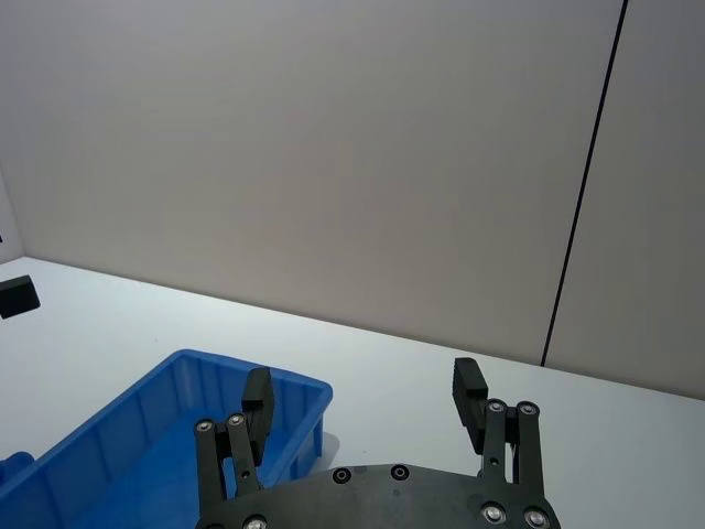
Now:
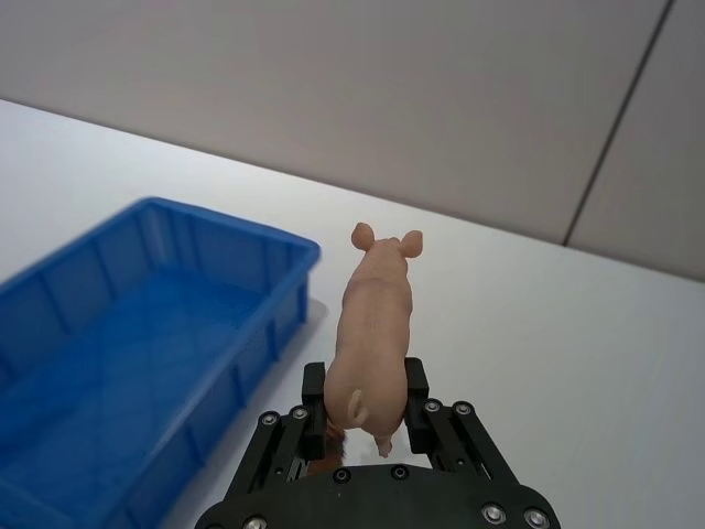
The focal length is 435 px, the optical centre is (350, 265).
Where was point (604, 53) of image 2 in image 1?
[543, 213]
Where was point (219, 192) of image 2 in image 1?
[233, 335]
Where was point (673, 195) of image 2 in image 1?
[623, 318]
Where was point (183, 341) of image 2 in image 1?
hidden
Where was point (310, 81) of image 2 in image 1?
[310, 238]
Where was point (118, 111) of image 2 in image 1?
[140, 266]
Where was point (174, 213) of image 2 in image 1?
[203, 363]
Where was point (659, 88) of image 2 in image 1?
[591, 237]
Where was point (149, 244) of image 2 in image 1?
[179, 391]
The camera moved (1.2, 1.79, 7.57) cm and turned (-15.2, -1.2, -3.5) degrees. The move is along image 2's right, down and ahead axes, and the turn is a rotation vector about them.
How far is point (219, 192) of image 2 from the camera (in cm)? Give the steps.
Same point in image 1: (233, 335)
Lens distortion: small
With the camera's turn undone = (233, 335) rotated by (15.2, 1.2, 3.5) degrees = (243, 212)
Shift in x = 243 - 219 = 24 px
Pixels from centre = 243 - 350 = -107 px
Depth = (focal length * move right - pixels from centre * move ahead) / shift = (435 * 1.2 - (-107) * 7.57) / 24 = (522 - (-809.99)) / 24 = 1331.99 / 24 = 55.5 cm
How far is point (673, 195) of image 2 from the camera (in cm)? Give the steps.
Same point in image 1: (623, 318)
Lens distortion: small
With the camera's turn undone = (623, 318) rotated by (15.2, 1.2, 3.5) degrees = (635, 219)
Shift in x = 635 - 673 = -38 px
Pixels from centre = 635 - 350 = 285 px
Depth = (focal length * move right - pixels from centre * move ahead) / shift = (435 * 1.2 - 285 * 7.57) / (-38) = (522 - 2157.45) / (-38) = -1635.45 / (-38) = 43.0 cm
